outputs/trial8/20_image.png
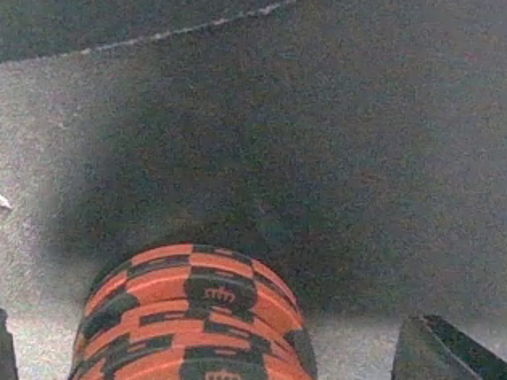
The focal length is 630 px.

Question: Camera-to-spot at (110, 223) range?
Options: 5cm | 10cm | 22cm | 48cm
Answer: 10cm

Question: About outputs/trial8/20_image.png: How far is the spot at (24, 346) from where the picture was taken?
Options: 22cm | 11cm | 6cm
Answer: 11cm

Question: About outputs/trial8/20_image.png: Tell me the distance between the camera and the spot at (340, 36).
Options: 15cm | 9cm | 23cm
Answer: 9cm

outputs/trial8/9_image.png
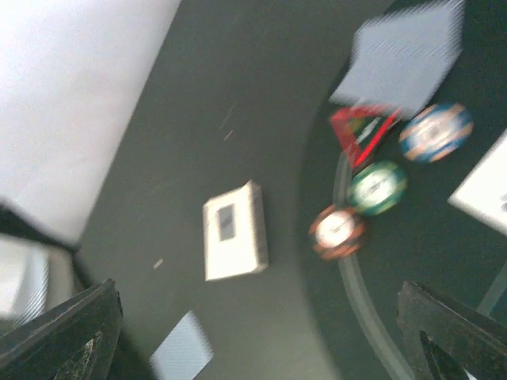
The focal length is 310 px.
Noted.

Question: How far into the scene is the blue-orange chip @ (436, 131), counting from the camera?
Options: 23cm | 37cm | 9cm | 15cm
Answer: 23cm

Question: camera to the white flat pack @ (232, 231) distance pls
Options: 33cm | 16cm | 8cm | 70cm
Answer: 33cm

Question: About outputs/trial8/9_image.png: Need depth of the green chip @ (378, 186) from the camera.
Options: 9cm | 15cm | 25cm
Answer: 25cm

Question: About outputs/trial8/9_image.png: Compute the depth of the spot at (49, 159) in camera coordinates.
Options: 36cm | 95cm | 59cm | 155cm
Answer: 59cm

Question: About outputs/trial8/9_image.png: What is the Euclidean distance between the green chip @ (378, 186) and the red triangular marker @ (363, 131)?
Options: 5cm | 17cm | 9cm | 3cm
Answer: 5cm

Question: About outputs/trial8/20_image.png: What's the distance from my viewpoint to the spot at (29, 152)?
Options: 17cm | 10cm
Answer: 10cm

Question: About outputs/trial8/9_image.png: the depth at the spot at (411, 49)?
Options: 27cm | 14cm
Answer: 27cm

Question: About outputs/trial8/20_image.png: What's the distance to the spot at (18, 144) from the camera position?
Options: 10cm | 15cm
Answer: 10cm

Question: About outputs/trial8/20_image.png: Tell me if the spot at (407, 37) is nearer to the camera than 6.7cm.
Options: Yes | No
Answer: No

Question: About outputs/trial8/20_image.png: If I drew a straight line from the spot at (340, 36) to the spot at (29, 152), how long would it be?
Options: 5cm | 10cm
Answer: 5cm

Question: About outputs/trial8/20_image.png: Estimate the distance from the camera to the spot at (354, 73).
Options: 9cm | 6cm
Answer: 9cm

